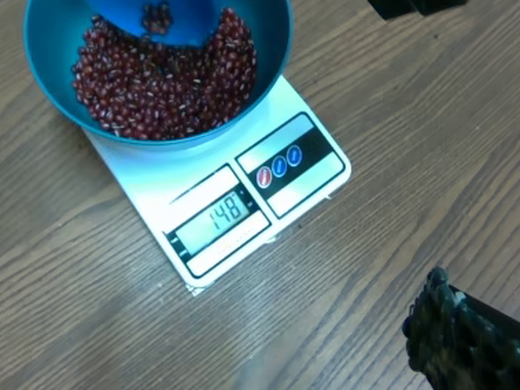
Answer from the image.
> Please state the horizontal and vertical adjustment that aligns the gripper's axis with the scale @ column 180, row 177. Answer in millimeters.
It's 21 mm left and 93 mm down.
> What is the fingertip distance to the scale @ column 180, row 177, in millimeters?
I'd put it at 232 mm.
